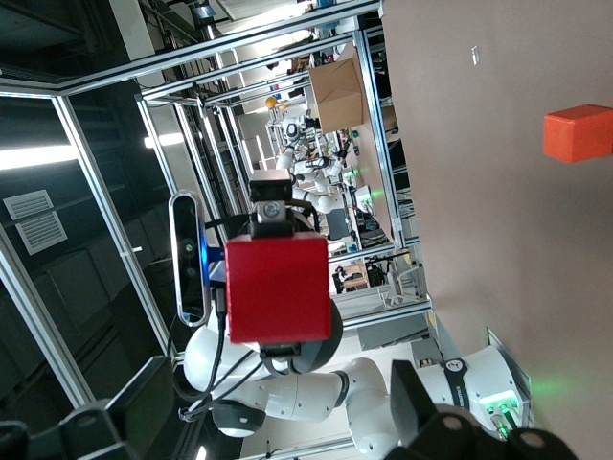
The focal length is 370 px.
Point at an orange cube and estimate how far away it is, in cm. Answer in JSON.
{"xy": [579, 132], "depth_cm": 39.9}
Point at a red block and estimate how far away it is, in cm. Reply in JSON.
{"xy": [278, 288], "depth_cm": 23.5}
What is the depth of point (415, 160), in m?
1.264
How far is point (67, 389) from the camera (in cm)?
104.1
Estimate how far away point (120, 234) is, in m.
1.480
